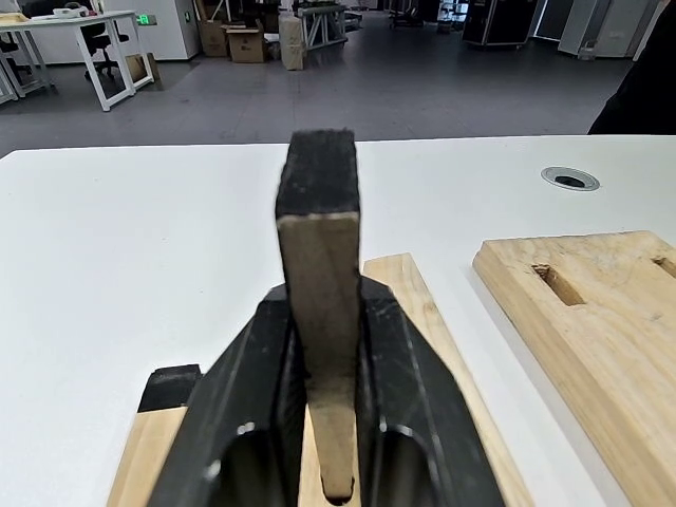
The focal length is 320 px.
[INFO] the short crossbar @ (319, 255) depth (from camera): 0.057 meters
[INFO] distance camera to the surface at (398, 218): 0.274 meters
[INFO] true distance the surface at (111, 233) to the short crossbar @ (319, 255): 0.263 meters
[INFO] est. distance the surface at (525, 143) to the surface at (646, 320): 0.293 meters
